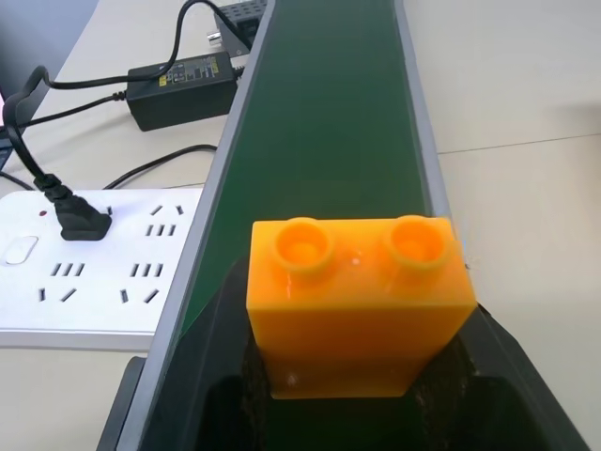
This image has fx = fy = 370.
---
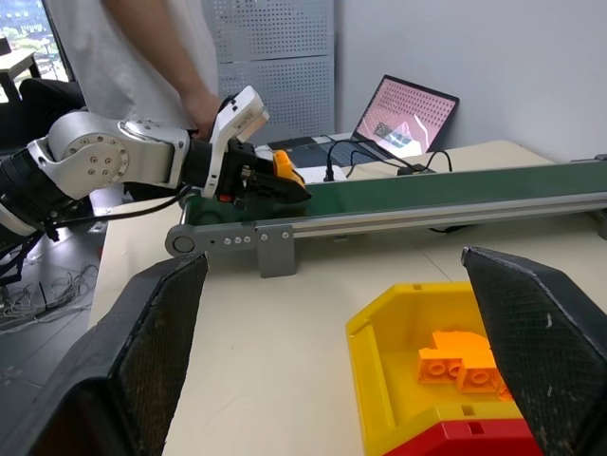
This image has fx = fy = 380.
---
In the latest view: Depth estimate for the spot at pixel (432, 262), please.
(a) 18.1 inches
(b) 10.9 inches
(a) 18.1 inches

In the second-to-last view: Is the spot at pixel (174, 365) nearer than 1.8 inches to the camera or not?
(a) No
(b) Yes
(a) No

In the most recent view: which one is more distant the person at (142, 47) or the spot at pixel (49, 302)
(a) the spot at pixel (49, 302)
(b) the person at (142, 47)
(a) the spot at pixel (49, 302)

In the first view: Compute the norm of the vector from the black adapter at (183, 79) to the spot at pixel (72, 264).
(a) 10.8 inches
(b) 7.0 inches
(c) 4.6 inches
(b) 7.0 inches

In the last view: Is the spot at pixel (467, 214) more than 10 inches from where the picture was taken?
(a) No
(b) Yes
(b) Yes

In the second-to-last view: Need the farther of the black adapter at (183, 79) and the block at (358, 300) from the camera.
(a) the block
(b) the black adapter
(b) the black adapter

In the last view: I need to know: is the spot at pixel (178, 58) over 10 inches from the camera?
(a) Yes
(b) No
(a) Yes

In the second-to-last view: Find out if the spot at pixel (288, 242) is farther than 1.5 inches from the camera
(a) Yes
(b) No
(a) Yes

